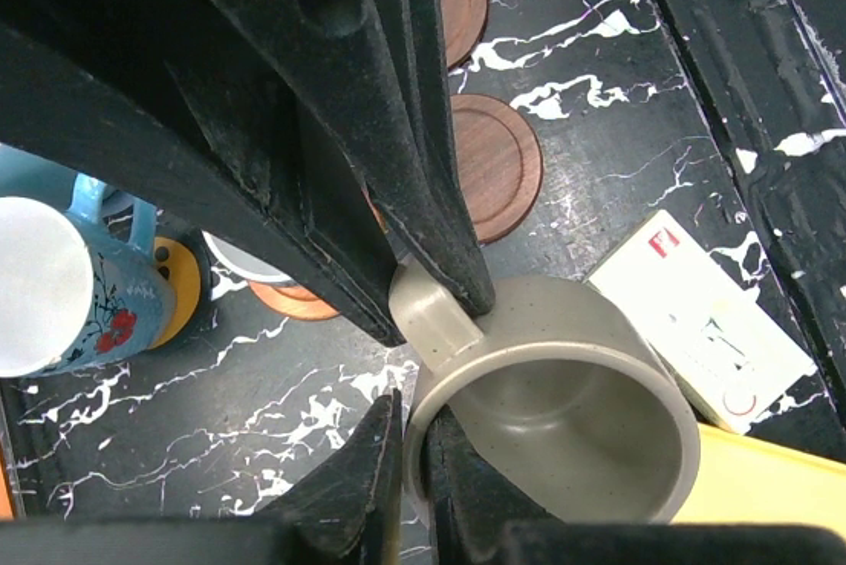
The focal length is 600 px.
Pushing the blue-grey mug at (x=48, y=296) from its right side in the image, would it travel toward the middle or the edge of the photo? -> The edge
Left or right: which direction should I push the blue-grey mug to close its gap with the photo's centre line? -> Right
